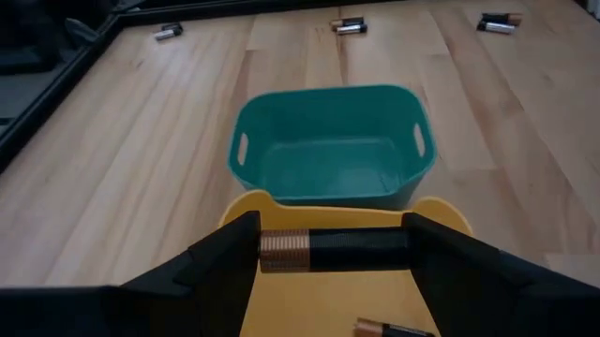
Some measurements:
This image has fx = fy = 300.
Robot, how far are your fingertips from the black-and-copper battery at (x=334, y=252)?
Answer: 1.6 centimetres.
